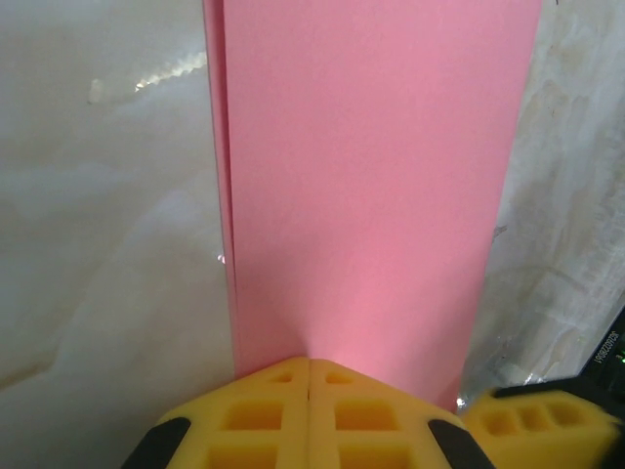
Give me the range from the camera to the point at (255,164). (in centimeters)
Approximately 6.7 centimeters.

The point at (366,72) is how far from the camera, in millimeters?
Approximately 77 millimeters.

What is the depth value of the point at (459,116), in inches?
Approximately 4.0 inches.

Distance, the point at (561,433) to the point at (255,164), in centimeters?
Approximately 13.1 centimeters.

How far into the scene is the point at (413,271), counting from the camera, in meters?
Approximately 0.110 meters.

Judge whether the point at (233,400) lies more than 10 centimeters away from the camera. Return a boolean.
False

